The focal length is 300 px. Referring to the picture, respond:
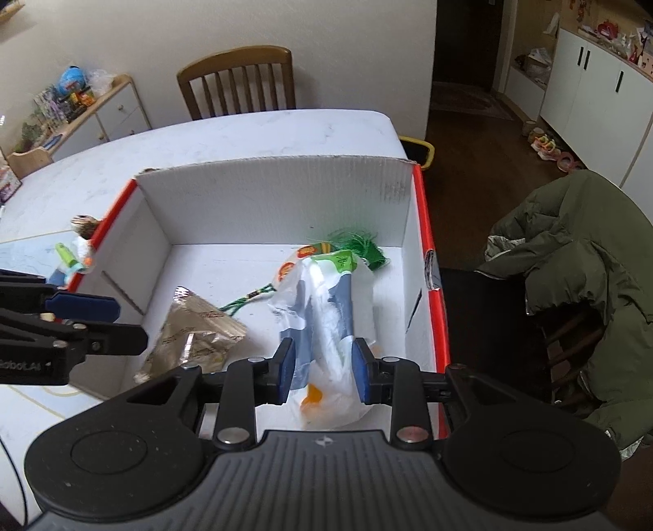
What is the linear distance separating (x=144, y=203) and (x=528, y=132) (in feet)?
8.252

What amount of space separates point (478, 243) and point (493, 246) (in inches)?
25.48

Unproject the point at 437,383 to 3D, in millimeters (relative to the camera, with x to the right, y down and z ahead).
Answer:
(35, 34, 86)

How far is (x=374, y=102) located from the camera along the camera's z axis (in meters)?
1.154

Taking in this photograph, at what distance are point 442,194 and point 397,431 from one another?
159.9cm

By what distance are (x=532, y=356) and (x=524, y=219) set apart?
0.971 ft

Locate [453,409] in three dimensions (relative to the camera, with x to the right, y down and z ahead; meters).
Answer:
(0.034, 0.036, 0.069)

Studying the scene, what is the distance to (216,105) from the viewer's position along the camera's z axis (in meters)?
1.074

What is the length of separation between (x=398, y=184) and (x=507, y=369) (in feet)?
1.606

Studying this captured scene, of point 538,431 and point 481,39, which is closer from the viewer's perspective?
point 538,431

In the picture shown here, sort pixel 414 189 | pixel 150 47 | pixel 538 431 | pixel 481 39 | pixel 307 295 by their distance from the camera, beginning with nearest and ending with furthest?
1. pixel 538 431
2. pixel 307 295
3. pixel 414 189
4. pixel 150 47
5. pixel 481 39

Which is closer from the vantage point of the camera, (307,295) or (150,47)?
(307,295)

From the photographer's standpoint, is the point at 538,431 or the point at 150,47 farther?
the point at 150,47

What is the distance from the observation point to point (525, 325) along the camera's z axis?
22.06 inches

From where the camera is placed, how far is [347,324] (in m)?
0.139

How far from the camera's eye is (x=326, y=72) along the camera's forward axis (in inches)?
41.23

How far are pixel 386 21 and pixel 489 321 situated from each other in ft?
3.574

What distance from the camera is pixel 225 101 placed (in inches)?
41.76

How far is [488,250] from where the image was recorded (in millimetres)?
713

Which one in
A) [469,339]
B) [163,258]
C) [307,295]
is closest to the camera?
[307,295]

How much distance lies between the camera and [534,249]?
1.688 ft

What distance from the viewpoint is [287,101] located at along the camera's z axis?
1.019 metres

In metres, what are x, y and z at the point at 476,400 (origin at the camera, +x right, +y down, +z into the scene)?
(0.038, 0.032, 0.064)
